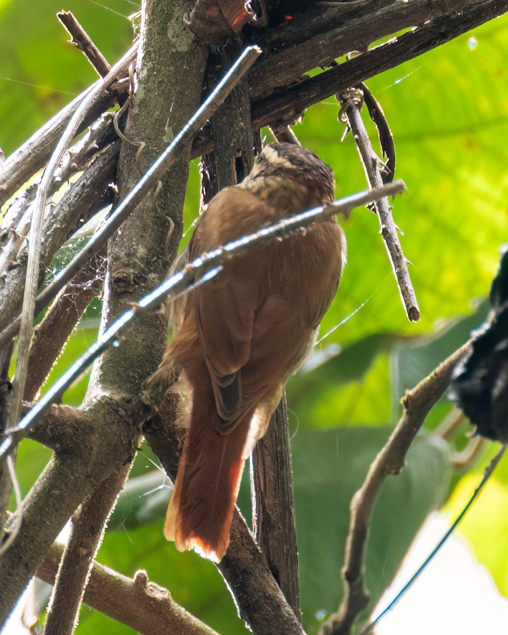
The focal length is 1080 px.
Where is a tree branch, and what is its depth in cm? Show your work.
Pixel: (383, 203)
Edges: (346, 91), (415, 321)
Apparent size = √((415 - 346)² + (321 - 91)²) = 240 px
True size ≈ 9.4 cm
Depth = focal length · true size / apparent size = 1080 · 9.4 / 240 = 42.3 cm
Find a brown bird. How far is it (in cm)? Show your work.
Pixel: (245, 334)
Edges: (182, 550), (299, 146)
Apparent size = √((299 - 182)² + (550 - 146)²) = 421 px
True size ≈ 16.8 cm
Depth = focal length · true size / apparent size = 1080 · 16.8 / 421 = 43.1 cm
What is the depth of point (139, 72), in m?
0.415
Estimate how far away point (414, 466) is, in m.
0.520
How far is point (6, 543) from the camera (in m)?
0.314
